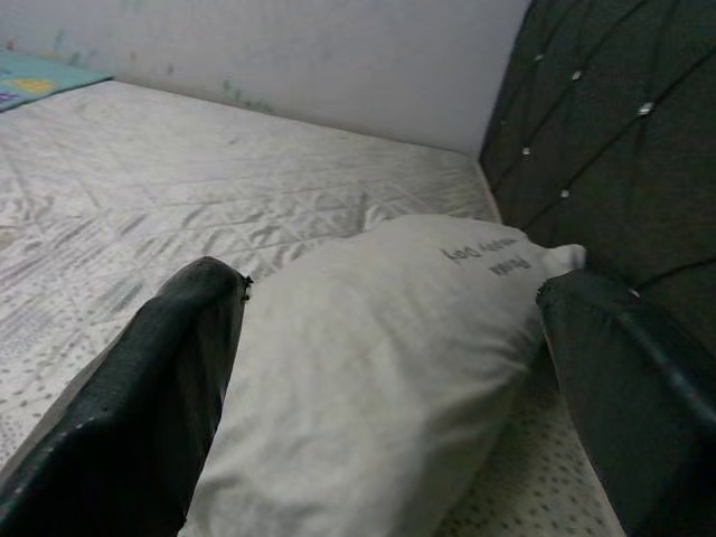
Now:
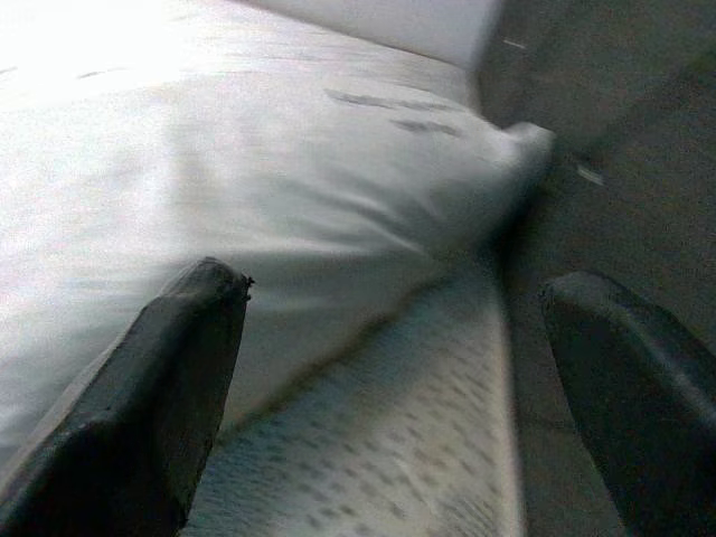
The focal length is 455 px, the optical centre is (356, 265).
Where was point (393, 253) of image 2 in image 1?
[515, 375]
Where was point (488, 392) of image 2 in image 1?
[584, 467]
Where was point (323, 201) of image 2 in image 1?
[474, 350]
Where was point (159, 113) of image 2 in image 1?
[350, 297]
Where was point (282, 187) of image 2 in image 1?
[449, 345]
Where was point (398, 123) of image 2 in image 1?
[493, 270]
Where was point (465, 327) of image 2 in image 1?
[553, 413]
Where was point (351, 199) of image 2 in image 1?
[487, 343]
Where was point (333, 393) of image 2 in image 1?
[479, 482]
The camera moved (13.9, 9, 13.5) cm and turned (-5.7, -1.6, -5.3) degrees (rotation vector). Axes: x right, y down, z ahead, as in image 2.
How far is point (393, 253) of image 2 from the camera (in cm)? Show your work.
In image 1: (515, 375)
Lens distortion: small
Corrected for the turn = (515, 375) rotated by (5.7, 1.6, 5.3) degrees = (517, 343)
Disparity in x = 517 − 393 = 124 px
Pixels from centre = 517 − 356 = 161 px
Depth = (focal length × move right − pixels from centre × move ahead) / disparity = (455 × 13.9 − 161 × 13.5) / 124 = (6324.5 − 2173.5) / 124 = 4151 / 124 = 33.5 cm
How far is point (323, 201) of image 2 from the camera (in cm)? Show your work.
In image 1: (474, 350)
Lens distortion: small
Corrected for the turn = (474, 350) rotated by (5.7, 1.6, 5.3) degrees = (480, 315)
Disparity in x = 480 − 323 = 157 px
Pixels from centre = 480 − 356 = 124 px
Depth = (focal length × move right − pixels from centre × move ahead) / disparity = (455 × 13.9 − 124 × 13.5) / 157 = (6324.5 − 1674) / 157 = 4650.5 / 157 = 29.6 cm
